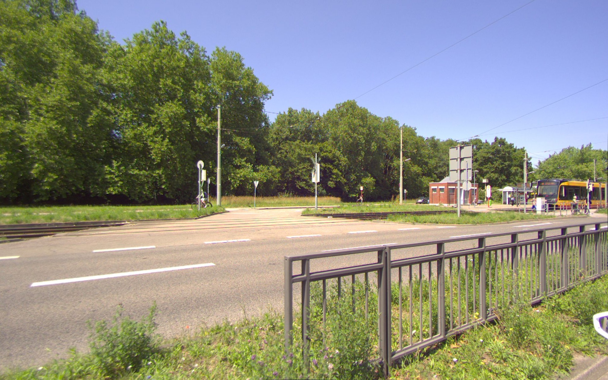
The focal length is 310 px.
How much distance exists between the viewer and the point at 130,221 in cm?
1492

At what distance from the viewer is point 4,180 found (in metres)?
31.5

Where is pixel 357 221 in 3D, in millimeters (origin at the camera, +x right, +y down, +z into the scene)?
(2699, 1474, 16266)

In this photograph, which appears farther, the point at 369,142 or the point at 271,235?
the point at 369,142

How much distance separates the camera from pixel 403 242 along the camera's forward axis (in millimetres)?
9878

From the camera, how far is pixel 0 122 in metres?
27.1

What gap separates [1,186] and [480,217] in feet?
159

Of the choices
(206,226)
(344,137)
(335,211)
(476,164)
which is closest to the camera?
(206,226)

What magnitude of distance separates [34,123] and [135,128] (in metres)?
8.61

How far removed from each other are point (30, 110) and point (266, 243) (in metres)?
35.8

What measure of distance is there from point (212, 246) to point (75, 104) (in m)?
30.2

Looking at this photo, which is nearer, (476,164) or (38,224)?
(38,224)

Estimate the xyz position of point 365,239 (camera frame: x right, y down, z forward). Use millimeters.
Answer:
(1987, 1519, 10465)

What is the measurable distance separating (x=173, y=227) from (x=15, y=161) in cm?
2551

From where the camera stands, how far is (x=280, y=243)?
9.36 m

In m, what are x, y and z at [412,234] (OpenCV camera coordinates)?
(4.06, 1.55, 11.96)

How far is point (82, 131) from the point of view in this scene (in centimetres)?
3717

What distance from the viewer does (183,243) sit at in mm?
9204

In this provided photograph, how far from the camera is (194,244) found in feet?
30.3

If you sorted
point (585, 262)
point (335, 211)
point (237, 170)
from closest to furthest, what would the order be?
point (585, 262), point (335, 211), point (237, 170)

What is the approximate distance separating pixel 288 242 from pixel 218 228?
13.6 ft

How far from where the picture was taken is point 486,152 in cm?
7440

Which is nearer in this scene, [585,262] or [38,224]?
[585,262]
